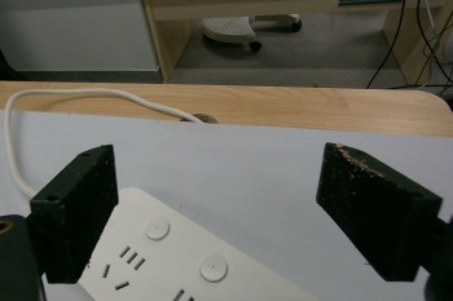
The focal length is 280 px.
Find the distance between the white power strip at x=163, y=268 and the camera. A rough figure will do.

~15 cm.

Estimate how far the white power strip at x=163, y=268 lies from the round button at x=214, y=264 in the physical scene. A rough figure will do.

~3 cm.

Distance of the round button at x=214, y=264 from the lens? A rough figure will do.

~15 cm.

